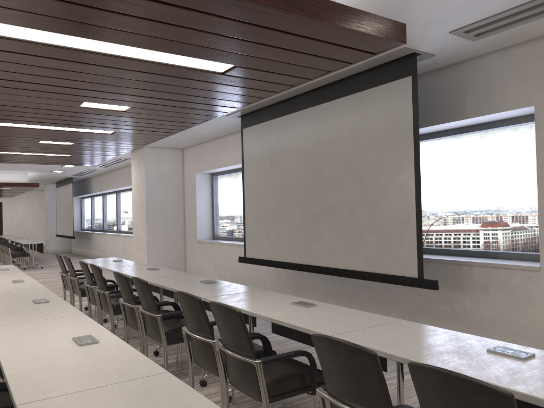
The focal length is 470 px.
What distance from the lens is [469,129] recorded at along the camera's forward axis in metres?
5.10

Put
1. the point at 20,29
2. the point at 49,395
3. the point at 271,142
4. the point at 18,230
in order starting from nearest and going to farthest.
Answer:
the point at 49,395 → the point at 20,29 → the point at 271,142 → the point at 18,230

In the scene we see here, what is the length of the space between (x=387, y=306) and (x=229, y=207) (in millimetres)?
4746

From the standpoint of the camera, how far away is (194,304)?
3078 mm

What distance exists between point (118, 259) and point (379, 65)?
195 inches

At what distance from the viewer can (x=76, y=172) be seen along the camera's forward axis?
1532cm

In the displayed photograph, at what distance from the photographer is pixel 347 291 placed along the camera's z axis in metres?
6.15

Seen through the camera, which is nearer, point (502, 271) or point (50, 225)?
point (502, 271)

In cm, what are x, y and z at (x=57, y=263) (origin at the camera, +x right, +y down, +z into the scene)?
(-693, 193, 1523)

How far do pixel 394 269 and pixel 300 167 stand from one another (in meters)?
1.88

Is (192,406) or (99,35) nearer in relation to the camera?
(192,406)

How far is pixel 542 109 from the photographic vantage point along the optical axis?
411 centimetres

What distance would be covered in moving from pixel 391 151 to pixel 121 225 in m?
12.7

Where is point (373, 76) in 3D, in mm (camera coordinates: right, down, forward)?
(1056, -1328, 4890)

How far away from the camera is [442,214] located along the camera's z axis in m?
5.45

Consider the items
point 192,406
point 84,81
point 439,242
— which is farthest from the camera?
point 439,242

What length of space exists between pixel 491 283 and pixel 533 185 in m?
1.05

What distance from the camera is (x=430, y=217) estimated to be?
559cm

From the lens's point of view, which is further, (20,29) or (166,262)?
(166,262)

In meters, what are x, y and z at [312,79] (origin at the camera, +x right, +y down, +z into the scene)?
(0.31, -0.95, 3.60)

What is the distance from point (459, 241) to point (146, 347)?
138 inches

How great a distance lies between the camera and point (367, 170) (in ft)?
16.3

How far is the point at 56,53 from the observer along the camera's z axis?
9.51 feet
